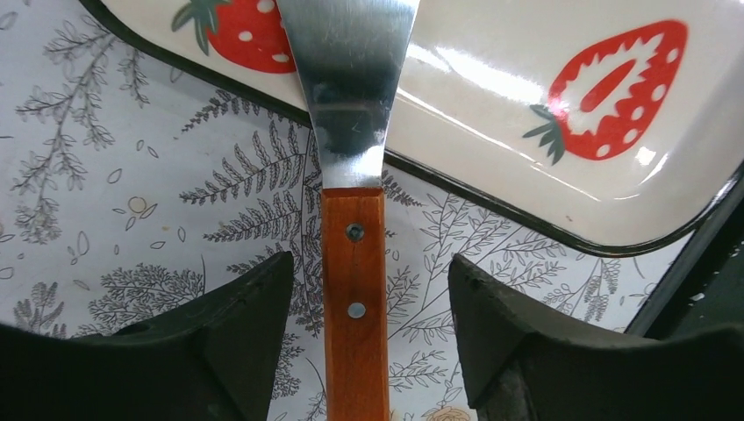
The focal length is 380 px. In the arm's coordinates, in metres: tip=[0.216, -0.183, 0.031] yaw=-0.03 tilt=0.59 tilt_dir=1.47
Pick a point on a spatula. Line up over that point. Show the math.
Spatula: at (347, 34)
Where the gripper would land: (368, 261)
Gap right in the image ≈ -0.006 m
Gap up in the image ≈ 0.082 m
Image right, in the arm's axes = (cos(yaw), sin(yaw)) = (cos(-0.03), sin(-0.03)) = (1.000, -0.030)
Image up, in the arm's axes = (-sin(yaw), cos(yaw)) = (0.030, 1.000)
Move = gap right × image right + gap up × image up = -0.006 × (1.000, -0.030) + 0.082 × (0.030, 1.000) = (-0.004, 0.082) m
Goal = tip + move = (0.216, -0.183) + (-0.004, 0.082) = (0.212, -0.101) m
Length of the move = √((-0.004)² + 0.082²) = 0.082 m
Already lined up (within 0.02 m)? 0.082 ≥ 0.02, so no
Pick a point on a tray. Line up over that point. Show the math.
Tray: at (533, 72)
Where the gripper would land: (368, 261)
Gap right in the image ≈ 0.066 m
Gap up in the image ≈ 0.072 m
Image right, in the arm's axes = (cos(yaw), sin(yaw)) = (cos(-0.03), sin(-0.03)) = (1.000, -0.030)
Image up, in the arm's axes = (-sin(yaw), cos(yaw)) = (0.030, 1.000)
Move = gap right × image right + gap up × image up = 0.066 × (1.000, -0.030) + 0.072 × (0.030, 1.000) = (0.068, 0.070) m
Goal = tip + move = (0.216, -0.183) + (0.068, 0.070) = (0.284, -0.113) m
Length of the move = √(0.068² + 0.070²) = 0.098 m
Already lined up (within 0.02 m)? 0.098 ≥ 0.02, so no
